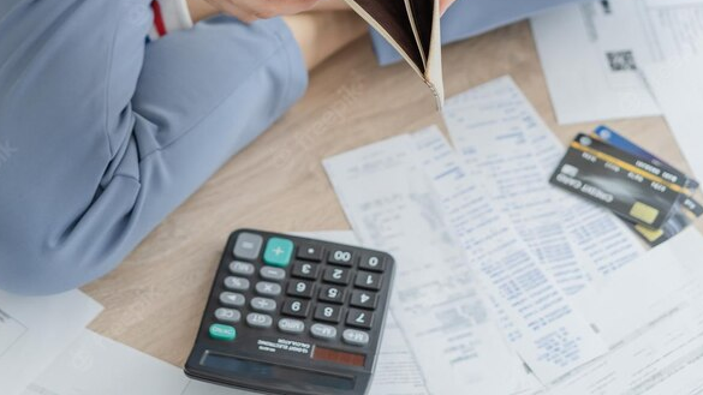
depth of the blue credit card at (x=650, y=157) The camera is separated from the blue credit card at (x=650, y=157) by 114.2 cm.
